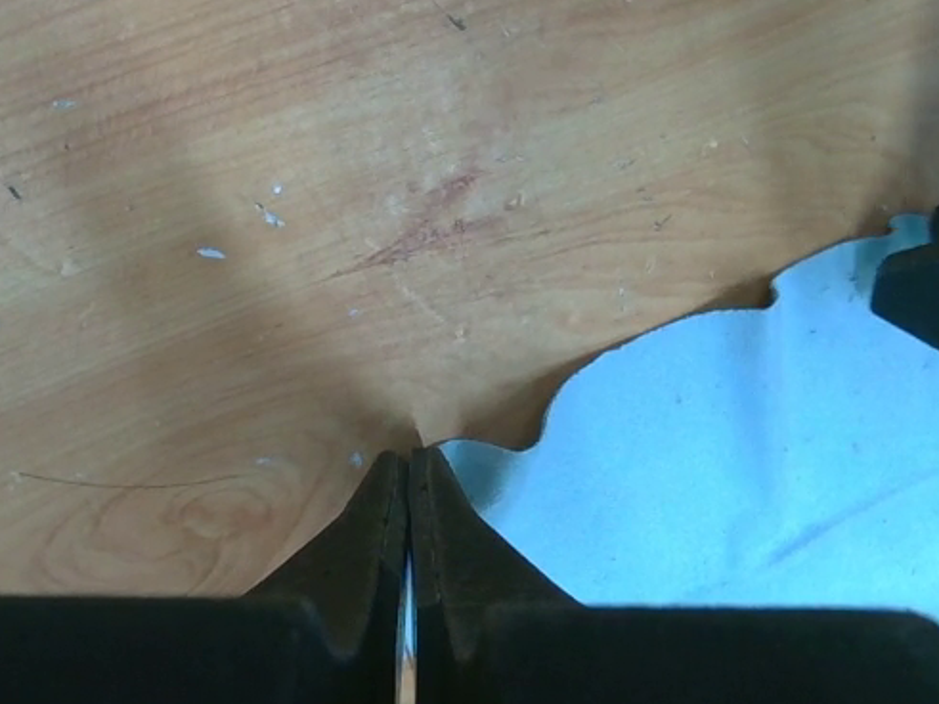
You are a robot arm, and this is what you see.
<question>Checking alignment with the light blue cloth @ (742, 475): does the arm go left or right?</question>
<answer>right</answer>
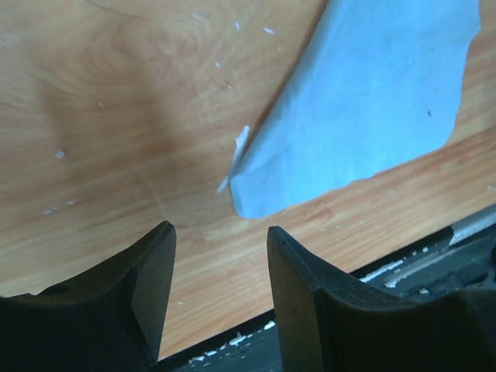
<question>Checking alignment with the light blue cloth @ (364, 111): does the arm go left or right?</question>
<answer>right</answer>
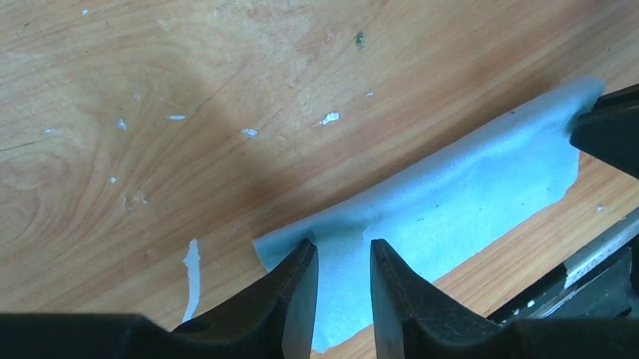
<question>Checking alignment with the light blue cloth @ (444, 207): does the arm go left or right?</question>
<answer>right</answer>
